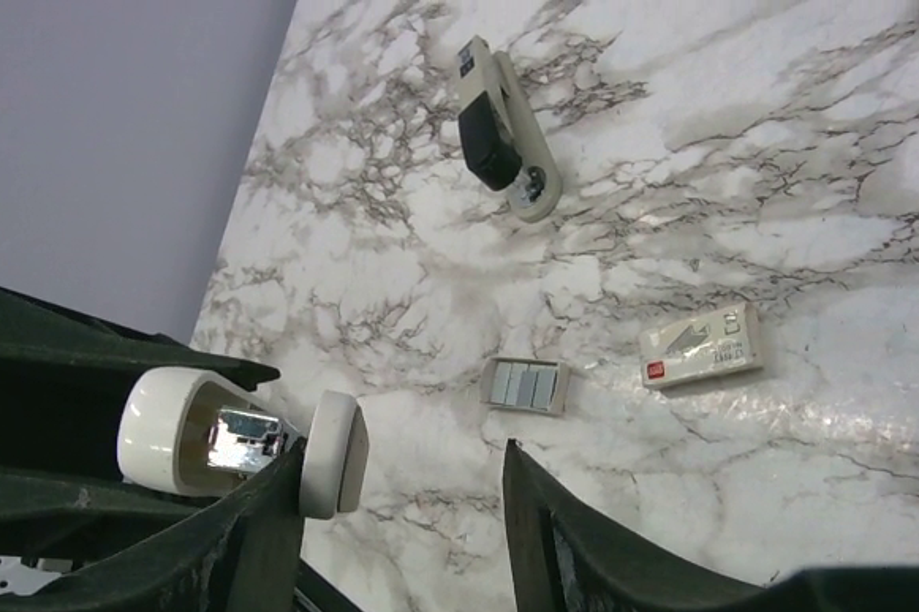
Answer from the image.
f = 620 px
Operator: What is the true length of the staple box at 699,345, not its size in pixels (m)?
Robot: 0.055 meters
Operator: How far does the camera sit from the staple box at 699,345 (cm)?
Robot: 29.5 centimeters
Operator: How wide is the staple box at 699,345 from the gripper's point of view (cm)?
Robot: 3.0 centimeters
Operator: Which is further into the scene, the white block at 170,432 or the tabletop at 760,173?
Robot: the tabletop
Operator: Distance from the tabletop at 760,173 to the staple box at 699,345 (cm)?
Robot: 9.6 centimeters
